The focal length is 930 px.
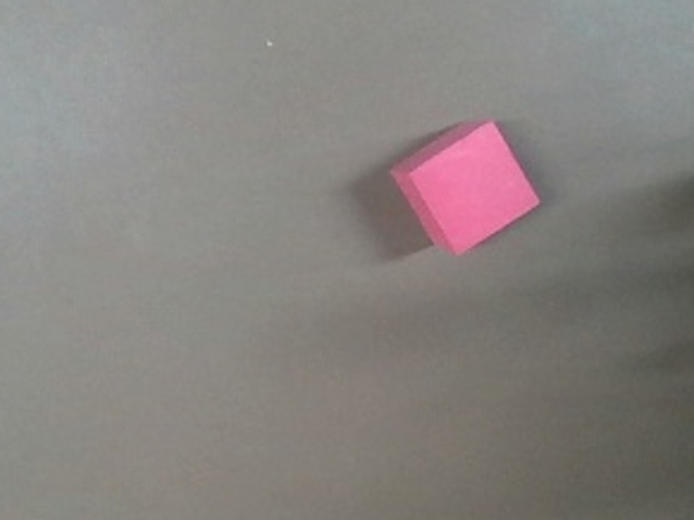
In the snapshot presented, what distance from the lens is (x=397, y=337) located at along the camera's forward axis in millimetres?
634

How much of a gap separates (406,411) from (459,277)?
9.8cm

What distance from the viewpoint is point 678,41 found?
63.2 cm

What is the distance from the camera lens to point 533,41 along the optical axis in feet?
2.032

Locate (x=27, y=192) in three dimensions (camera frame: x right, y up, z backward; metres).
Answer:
(-0.210, 0.045, -0.588)

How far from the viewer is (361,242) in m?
0.622

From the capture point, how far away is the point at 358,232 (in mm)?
621

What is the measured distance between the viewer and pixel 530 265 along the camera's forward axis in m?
0.640

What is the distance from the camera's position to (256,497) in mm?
637

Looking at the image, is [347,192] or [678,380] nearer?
[347,192]

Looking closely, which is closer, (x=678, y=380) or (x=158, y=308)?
(x=158, y=308)

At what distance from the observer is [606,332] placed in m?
0.654

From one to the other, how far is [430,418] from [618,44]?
27.8cm

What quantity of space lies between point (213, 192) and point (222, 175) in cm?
1.3

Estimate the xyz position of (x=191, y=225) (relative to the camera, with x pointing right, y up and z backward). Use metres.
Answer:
(-0.103, 0.023, -0.606)

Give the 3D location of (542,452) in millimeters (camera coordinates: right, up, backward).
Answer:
(134, -133, -660)

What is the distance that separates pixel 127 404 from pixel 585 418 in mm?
316

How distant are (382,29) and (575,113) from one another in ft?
0.458

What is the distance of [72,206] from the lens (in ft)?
1.946

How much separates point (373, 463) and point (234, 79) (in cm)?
27.7
